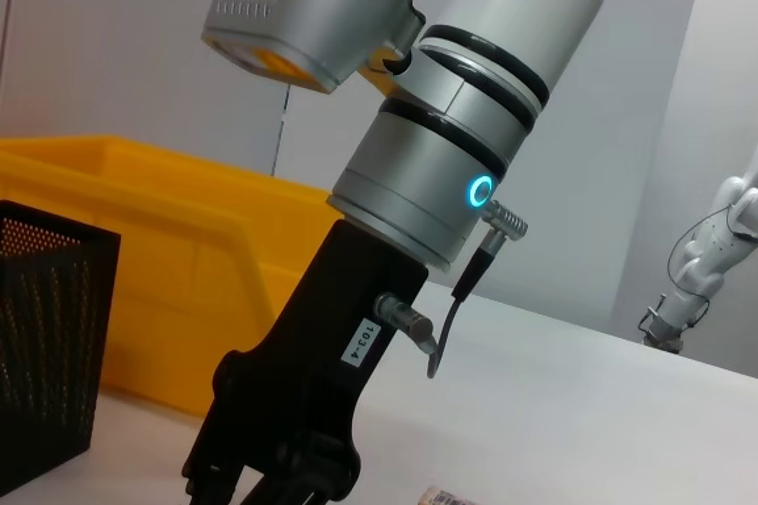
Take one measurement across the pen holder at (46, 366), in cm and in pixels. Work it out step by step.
Actual span ≈ 11.7 cm
Edge pixels: (60, 217), (60, 464)
Apparent span = 464 − 217 = 247 px
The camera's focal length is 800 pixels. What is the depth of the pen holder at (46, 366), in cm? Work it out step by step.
Depth = focal length × actual span / apparent span = 800 × 11.7 / 247 = 37.9 cm
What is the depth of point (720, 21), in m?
2.381
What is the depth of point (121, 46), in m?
0.618
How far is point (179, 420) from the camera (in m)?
0.449
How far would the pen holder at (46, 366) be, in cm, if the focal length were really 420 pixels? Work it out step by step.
Depth = focal length × actual span / apparent span = 420 × 11.7 / 247 = 19.9 cm
